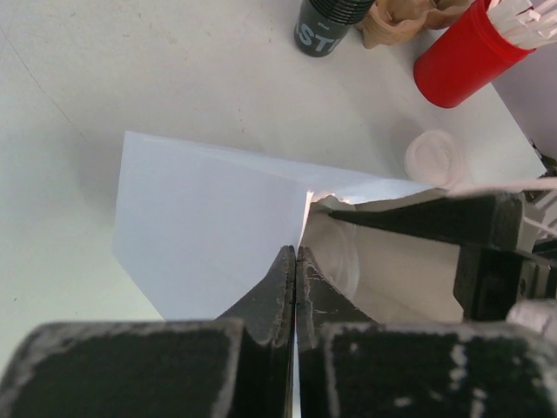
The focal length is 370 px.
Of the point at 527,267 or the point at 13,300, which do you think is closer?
the point at 527,267

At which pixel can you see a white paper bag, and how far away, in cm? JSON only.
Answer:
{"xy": [200, 219], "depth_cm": 21.0}

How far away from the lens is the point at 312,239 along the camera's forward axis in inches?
9.27

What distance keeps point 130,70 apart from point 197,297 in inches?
14.56

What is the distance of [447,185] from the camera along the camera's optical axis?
1.778ft

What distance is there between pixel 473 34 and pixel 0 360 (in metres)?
0.66

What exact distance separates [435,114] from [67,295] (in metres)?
0.58

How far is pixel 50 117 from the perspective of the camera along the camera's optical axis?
1.422 ft

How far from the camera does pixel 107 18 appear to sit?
1.592 feet

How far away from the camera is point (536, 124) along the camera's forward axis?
0.70m

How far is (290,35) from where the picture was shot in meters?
0.56

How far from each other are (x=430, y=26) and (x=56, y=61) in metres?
0.54

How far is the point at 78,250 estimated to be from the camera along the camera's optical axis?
406 millimetres

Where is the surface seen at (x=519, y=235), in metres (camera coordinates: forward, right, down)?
(0.133, 0.089, 0.010)

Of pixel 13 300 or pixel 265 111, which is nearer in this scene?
pixel 13 300

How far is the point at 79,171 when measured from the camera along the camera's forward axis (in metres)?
0.43

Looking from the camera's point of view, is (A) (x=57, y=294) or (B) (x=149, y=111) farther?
(B) (x=149, y=111)

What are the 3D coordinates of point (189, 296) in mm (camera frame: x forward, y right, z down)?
(221, -52, 51)
